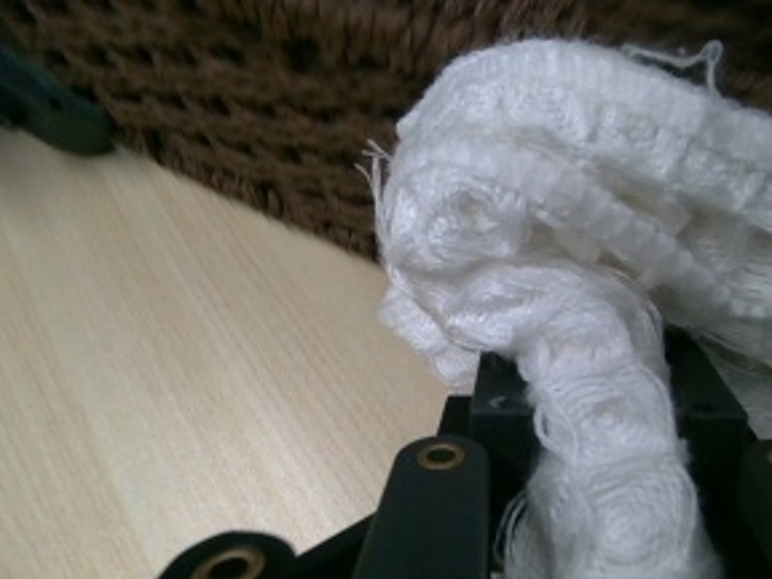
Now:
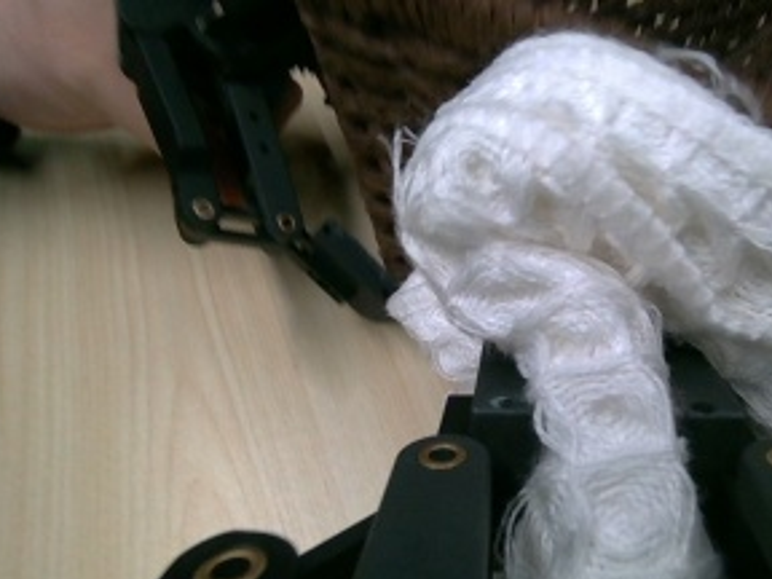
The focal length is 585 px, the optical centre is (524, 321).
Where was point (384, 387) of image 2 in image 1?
[97, 218]
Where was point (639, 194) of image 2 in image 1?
moved
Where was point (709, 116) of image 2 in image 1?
moved
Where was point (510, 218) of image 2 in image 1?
moved
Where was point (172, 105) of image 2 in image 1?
moved
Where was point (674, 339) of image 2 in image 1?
moved
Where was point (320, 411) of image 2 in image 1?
[23, 255]
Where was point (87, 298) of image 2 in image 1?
out of view
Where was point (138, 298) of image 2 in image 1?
out of view
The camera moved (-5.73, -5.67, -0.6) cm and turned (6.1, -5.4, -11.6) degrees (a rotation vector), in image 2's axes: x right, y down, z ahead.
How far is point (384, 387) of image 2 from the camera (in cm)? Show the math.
Match in image 1: (97, 218)
Lens distortion: small
Without the rotation = (97, 218) rotated by (-6.1, 5.4, 11.6) degrees = (204, 213)
Parallax in x = 204 - 384 = -180 px
Pixels from centre = 204 - 524 = -320 px
Depth = (focal length * move right - pixels from centre * move ahead) / parallax = (585 * (-5.73) - (-320) * (-0.6)) / (-180) = (-3352.05 - 192) / (-180) = -3544.05 / (-180) = 19.7 cm
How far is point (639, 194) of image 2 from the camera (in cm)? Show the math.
Match in image 1: it moved, so can't triangulate
Estimated depth ~ 8.0 cm
